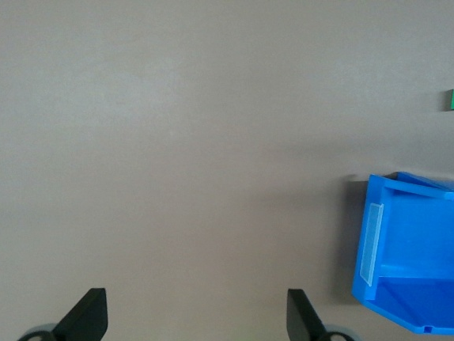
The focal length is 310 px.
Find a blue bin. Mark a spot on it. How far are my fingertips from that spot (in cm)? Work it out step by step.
Where the fingertips would meet: pixel (197, 309), depth ≈ 16.4 cm
Blue bin: pixel (410, 278), depth ≈ 62.2 cm
Forward = object depth - fingertip depth = 62.2 - 16.4 = 45.8 cm
Right of the fingertips ≈ 40.6 cm
Down from the fingertips ≈ 11.3 cm
Total distance = sqrt(forward^2 + right^2 + down^2) = sqrt(45.8^2 + 40.6^2 + 11.3^2) = 62.2 cm
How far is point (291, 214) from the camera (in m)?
0.600
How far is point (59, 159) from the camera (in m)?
0.591
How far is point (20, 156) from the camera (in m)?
0.592
